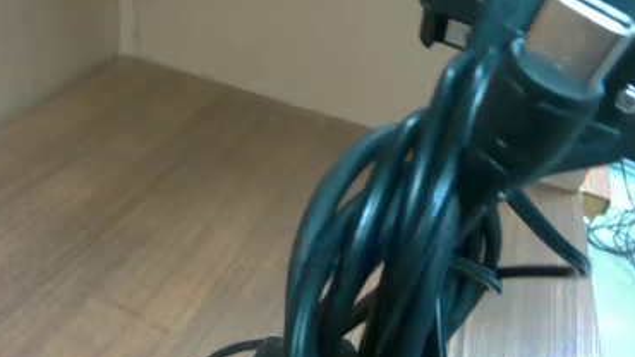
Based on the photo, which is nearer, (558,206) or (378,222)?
(378,222)

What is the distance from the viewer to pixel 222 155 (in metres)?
0.78

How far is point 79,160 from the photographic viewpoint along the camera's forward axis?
0.72 metres

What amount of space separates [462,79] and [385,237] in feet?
0.11

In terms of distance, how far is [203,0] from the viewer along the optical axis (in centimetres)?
88.5

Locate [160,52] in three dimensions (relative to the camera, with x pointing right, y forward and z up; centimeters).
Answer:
(-27.4, 96.2, 22.0)

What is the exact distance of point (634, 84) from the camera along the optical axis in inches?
5.70

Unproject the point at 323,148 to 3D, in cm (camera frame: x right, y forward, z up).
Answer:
(0.8, 83.1, 4.5)

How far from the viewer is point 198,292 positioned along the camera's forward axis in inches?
22.67

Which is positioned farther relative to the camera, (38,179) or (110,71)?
(110,71)

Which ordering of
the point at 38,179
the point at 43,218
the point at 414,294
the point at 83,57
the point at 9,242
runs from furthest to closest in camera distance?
the point at 83,57
the point at 38,179
the point at 43,218
the point at 9,242
the point at 414,294

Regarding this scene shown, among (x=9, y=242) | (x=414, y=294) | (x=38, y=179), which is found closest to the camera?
(x=414, y=294)

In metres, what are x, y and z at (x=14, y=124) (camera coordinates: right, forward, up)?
(-0.420, 0.760, 0.075)

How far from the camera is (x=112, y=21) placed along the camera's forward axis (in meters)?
0.93

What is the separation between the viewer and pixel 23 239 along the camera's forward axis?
59.5cm

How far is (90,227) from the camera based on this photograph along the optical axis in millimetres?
625

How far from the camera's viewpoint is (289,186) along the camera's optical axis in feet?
2.44

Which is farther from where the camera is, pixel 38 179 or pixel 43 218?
pixel 38 179

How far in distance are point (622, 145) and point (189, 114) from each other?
29.79 inches

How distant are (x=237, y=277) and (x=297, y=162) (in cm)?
23.9

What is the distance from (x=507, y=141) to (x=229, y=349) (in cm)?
47.4

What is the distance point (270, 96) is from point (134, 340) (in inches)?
20.28

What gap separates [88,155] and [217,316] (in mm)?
320
